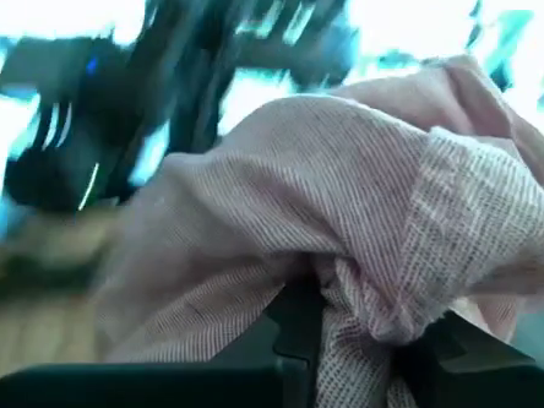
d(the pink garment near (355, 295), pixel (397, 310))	0.009m.
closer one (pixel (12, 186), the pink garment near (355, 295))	The pink garment near (355, 295).
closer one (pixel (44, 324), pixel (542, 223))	Pixel (542, 223).
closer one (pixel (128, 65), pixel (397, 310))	Pixel (397, 310).
